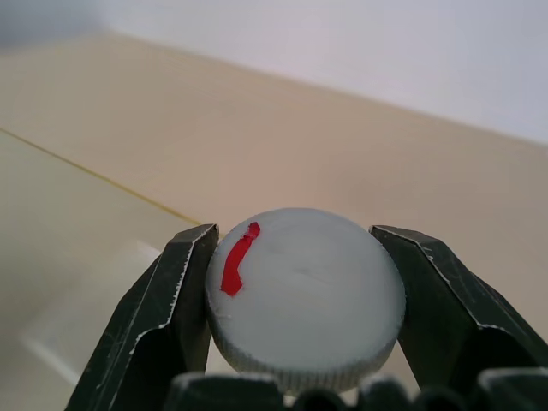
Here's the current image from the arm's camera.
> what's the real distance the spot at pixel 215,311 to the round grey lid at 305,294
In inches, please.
0.8in.
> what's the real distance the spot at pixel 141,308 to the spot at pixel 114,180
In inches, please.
11.6in.
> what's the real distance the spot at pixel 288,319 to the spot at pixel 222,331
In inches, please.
0.5in.
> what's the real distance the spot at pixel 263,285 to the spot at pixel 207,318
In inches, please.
0.6in.
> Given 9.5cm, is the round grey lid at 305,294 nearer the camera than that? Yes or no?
Yes.
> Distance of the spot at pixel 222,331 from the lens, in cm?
7.0cm.
